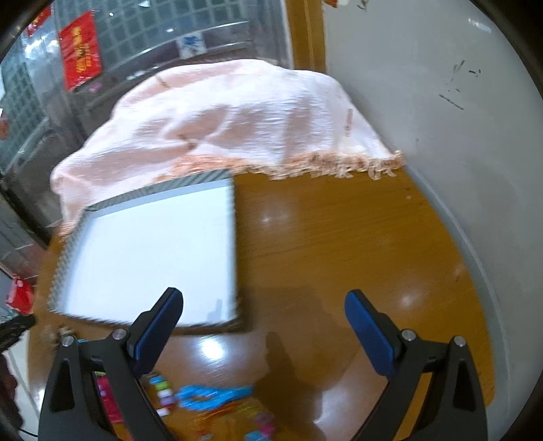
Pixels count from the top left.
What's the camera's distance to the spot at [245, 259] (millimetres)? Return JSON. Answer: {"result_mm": 248}
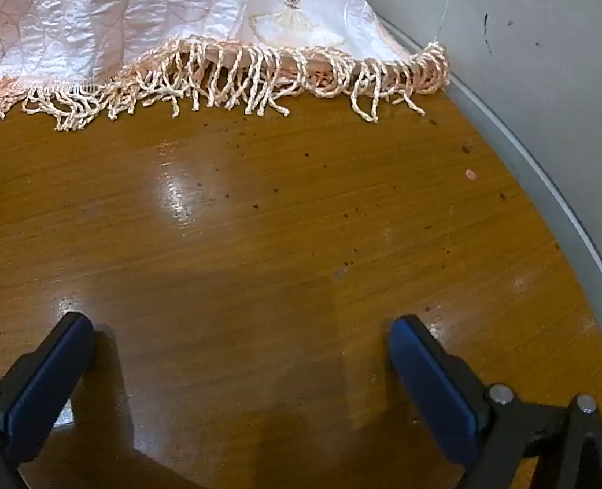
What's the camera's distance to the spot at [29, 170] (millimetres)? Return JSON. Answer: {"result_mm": 137}
